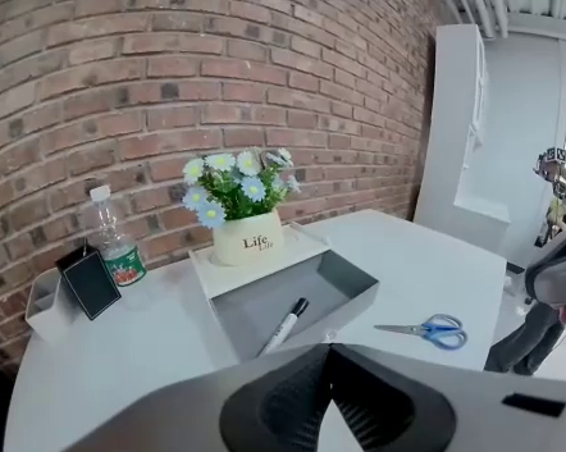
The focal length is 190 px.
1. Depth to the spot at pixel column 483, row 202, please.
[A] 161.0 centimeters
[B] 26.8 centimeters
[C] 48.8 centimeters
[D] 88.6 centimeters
[D]
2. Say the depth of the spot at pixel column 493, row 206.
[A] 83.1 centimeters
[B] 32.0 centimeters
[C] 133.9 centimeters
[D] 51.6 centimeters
[A]
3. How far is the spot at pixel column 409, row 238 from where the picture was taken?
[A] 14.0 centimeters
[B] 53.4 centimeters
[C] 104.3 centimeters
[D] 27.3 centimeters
[B]
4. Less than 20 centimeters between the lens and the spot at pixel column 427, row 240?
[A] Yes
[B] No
[B]
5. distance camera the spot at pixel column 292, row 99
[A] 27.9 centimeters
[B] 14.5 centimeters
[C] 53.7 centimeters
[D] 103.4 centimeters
[C]
